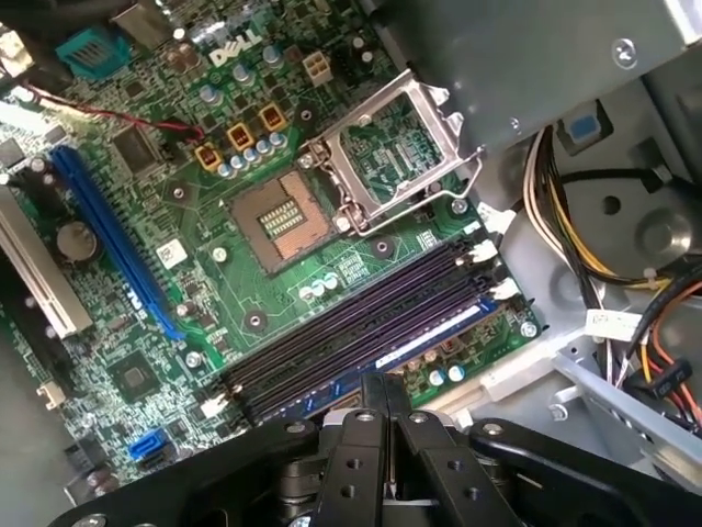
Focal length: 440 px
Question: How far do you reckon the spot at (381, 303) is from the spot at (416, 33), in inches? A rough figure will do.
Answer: That's roughly 5 in.

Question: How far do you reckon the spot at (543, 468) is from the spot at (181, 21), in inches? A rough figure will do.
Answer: That's roughly 9 in.

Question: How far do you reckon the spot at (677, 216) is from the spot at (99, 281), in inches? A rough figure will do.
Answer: That's roughly 12 in.

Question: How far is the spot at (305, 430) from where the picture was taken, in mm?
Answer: Its depth is about 109 mm.

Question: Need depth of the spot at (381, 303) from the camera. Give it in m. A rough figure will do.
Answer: The spot at (381, 303) sits about 0.21 m away.

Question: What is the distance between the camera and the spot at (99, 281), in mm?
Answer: The depth is 221 mm.

